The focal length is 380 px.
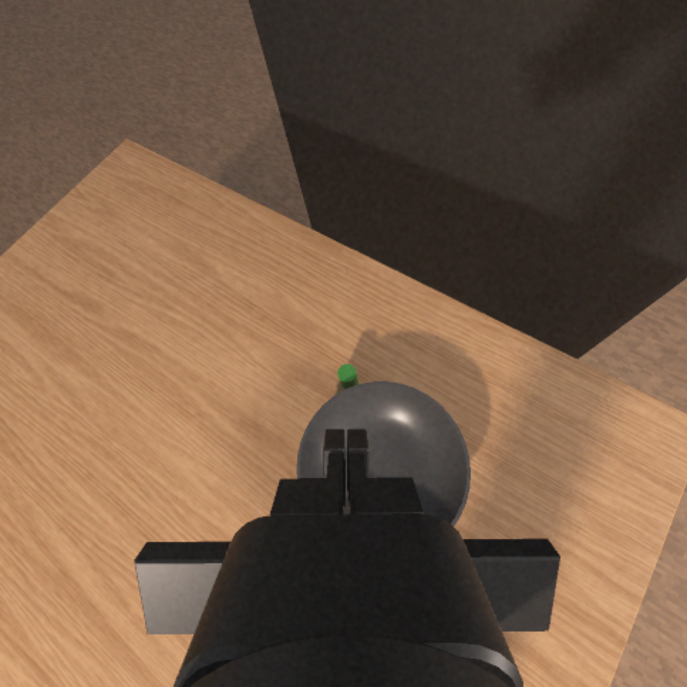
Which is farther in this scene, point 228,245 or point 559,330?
point 559,330

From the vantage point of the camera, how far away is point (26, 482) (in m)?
0.380

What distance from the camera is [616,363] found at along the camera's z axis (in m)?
1.156

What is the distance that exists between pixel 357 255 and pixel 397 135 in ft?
1.222

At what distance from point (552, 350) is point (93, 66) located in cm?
276.5

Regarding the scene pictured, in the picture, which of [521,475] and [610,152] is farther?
[610,152]

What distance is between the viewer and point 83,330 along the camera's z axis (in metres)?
0.445

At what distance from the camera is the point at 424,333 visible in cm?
39.6

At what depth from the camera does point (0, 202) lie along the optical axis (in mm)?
1751

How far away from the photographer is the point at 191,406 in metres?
0.393

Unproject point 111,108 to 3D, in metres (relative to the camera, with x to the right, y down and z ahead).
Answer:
(-1.157, -1.171, 1.928)

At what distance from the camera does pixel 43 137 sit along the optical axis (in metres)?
1.901

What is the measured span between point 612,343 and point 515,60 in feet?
3.304

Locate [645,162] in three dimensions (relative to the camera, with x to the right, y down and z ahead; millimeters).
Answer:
(391, -232, 491)

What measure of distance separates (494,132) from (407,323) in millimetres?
380

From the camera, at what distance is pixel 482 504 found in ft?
1.071
